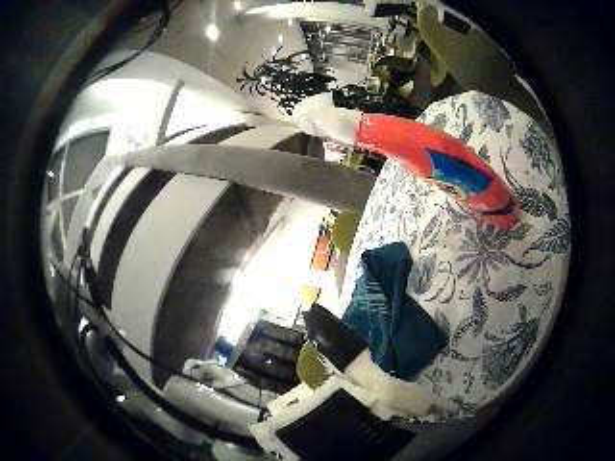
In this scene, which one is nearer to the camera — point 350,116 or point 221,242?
point 350,116

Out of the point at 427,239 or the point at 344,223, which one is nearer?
the point at 427,239

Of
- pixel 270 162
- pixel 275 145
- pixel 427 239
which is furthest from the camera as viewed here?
pixel 275 145

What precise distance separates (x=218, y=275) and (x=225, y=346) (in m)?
2.37

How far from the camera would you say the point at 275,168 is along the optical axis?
1.80 metres

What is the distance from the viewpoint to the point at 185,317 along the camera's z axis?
151.4 centimetres

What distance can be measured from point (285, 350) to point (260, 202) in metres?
3.58

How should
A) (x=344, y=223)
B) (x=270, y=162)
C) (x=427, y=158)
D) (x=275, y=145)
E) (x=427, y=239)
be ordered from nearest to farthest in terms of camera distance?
(x=427, y=158) → (x=427, y=239) → (x=344, y=223) → (x=270, y=162) → (x=275, y=145)

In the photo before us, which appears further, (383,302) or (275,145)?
(275,145)

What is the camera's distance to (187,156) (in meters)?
1.93

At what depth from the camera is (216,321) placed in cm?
235.4

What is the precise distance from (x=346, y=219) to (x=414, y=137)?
4.544 feet

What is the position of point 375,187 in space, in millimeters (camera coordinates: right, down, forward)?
(351, -207, 695)

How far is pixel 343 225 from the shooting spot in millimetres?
1436

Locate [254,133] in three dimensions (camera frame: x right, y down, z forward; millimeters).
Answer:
(-1224, -2198, 2932)

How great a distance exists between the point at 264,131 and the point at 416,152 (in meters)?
3.89

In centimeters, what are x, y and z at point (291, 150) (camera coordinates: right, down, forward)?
(-38.9, -187.0, 330.1)

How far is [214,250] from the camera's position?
1.97 metres

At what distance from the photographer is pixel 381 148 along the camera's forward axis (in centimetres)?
11.0

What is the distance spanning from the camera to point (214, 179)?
197.5cm

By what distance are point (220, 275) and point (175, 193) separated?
5.138 ft

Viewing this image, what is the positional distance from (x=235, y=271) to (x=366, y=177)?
2858mm

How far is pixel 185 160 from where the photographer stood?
1.95 m
